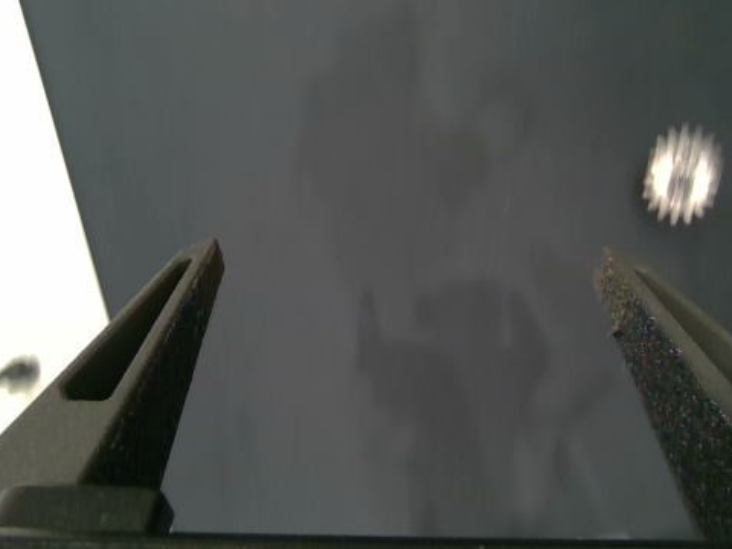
Camera distance of point (162, 101)?
A) 15.0 in B) 28.9 in
A
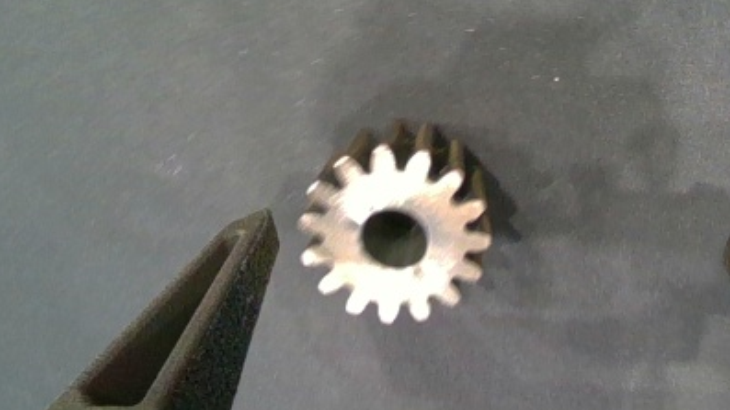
Camera distance of point (122, 26)?
A) 5.9 in B) 10.5 in
A
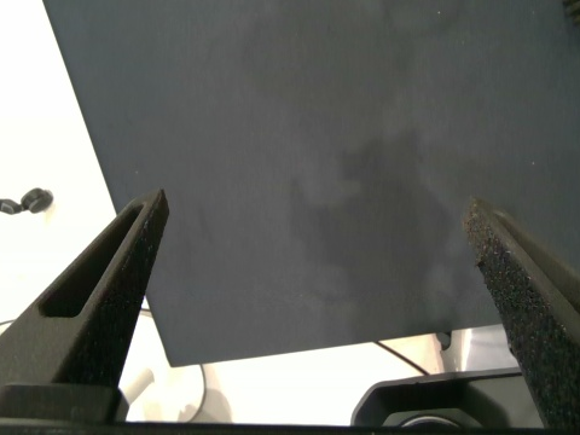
Camera distance of point (228, 250)?
A) 14.6 in B) 31.3 in
A
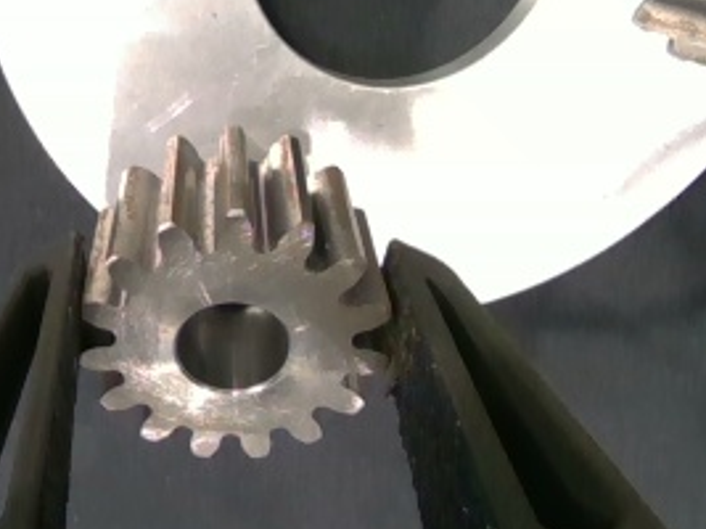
Camera distance of point (458, 154)?
A) 6.4 in B) 10.4 in
A
